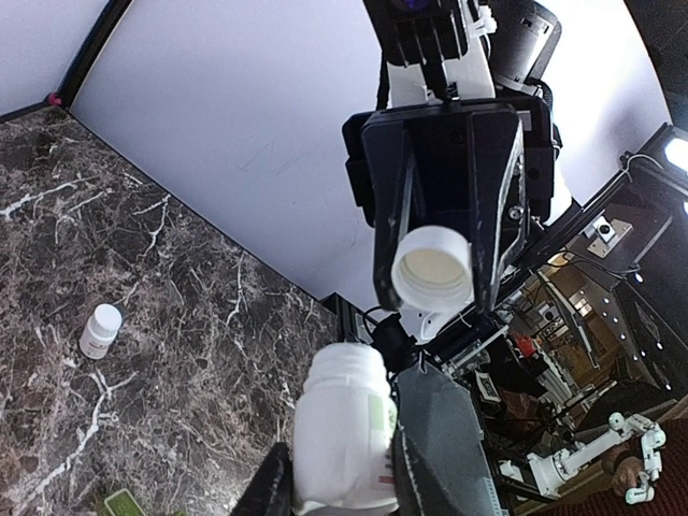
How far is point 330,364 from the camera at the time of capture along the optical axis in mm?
101

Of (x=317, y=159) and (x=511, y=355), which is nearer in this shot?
(x=317, y=159)

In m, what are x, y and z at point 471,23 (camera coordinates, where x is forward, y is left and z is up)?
(0.129, -0.059, 0.102)

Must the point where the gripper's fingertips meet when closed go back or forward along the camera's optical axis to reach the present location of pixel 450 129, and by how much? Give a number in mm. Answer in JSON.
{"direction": "forward", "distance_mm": 55}

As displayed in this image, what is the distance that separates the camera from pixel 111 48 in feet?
1.73

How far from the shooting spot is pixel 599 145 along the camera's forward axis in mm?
652

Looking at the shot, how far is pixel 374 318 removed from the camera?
0.86 meters

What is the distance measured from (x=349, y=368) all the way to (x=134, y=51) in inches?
28.02

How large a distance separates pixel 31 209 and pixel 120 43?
0.38 meters

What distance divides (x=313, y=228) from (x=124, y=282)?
41.0 cm

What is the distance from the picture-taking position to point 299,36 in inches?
21.77

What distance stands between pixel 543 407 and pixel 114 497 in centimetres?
447.7

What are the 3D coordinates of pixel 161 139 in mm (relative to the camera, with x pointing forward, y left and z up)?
(628, 332, 231)

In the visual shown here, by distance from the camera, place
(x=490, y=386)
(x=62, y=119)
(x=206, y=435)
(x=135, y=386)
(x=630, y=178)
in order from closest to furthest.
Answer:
(x=135, y=386), (x=206, y=435), (x=62, y=119), (x=630, y=178), (x=490, y=386)

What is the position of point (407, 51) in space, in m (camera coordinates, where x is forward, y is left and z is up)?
(0.127, -0.029, 0.082)

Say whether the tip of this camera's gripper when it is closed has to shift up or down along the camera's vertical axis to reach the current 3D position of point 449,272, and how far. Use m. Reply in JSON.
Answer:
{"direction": "up", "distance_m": 0.050}

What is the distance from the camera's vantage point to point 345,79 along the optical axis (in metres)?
0.59

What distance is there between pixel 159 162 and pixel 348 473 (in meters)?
0.71

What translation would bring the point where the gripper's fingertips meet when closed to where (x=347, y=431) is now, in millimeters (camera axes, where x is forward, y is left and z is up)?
(-8, -1, 12)

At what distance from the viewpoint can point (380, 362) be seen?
4.16 inches

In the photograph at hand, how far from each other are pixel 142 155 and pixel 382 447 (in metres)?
0.73

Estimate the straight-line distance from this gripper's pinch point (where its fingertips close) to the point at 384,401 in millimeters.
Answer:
19

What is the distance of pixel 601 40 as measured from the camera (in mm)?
527

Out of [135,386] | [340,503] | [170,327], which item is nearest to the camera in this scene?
[340,503]

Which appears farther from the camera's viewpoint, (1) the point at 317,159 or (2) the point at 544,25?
(1) the point at 317,159

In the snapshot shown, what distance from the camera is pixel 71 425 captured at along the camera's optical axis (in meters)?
0.25

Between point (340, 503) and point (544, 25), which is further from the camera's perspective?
point (544, 25)
